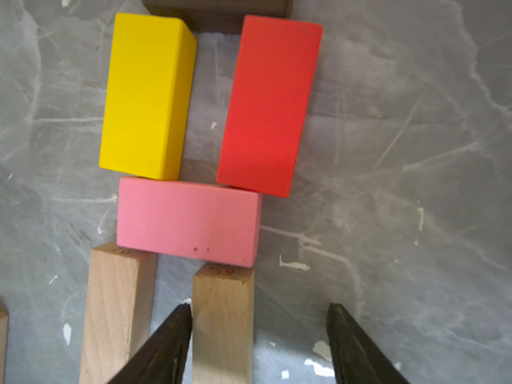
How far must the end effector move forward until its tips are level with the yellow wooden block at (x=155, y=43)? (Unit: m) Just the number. 0.035
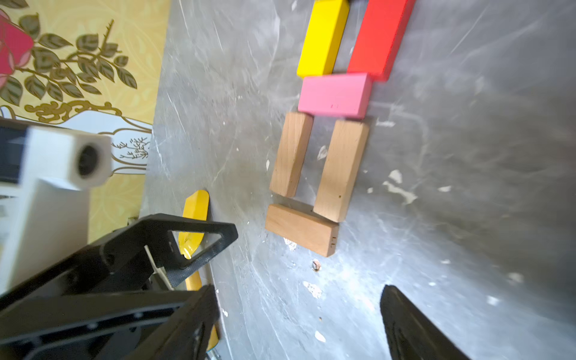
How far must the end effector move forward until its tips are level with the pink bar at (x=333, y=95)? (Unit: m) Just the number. 0.116
